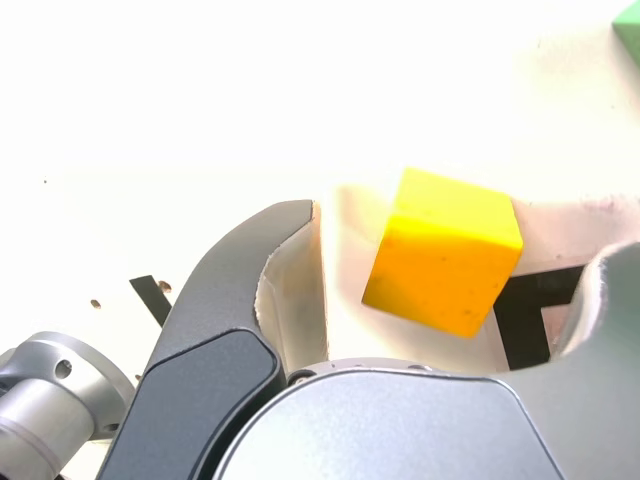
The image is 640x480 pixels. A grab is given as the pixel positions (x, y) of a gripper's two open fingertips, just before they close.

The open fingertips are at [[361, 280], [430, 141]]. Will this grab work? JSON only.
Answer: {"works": true}

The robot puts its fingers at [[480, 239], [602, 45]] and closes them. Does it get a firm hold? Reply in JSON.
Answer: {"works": false, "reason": "finger_hits_object"}

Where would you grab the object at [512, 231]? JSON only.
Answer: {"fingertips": [[330, 252], [541, 276]]}

